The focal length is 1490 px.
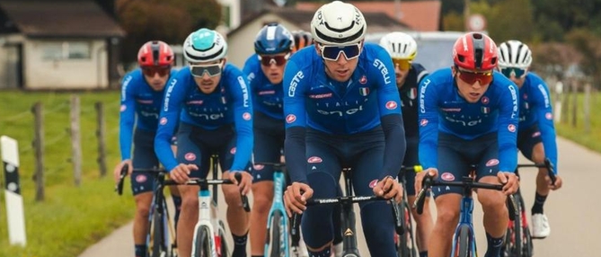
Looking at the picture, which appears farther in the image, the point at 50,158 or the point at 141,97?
the point at 50,158

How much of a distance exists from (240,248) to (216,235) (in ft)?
3.52

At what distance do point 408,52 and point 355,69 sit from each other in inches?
115

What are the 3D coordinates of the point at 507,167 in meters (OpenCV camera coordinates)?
(1.13, 0.21, 8.14)

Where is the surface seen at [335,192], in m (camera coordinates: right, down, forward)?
(0.17, 0.31, 7.11)

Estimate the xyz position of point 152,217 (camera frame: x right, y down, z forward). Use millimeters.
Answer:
(-1002, 605, 10104)

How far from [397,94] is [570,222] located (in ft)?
30.5

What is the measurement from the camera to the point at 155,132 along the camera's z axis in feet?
34.4

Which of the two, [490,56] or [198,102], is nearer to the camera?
[490,56]

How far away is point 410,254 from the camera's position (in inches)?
388

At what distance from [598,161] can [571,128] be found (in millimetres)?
12672

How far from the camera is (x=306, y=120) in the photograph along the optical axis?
7.26 m

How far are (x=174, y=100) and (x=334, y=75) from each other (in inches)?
95.0

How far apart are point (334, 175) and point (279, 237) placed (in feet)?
7.65

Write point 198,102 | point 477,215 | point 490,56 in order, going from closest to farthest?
point 490,56, point 198,102, point 477,215

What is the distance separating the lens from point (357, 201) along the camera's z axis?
682 centimetres

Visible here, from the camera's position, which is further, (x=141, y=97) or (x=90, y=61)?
(x=90, y=61)

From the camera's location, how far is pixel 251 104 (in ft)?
31.1

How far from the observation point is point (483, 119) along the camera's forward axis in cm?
857

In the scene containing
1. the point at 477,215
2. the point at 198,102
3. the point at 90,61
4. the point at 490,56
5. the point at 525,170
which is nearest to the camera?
the point at 490,56

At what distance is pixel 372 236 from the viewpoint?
7.04m

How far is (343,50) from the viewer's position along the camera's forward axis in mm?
7001

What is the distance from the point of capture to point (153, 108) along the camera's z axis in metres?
10.4
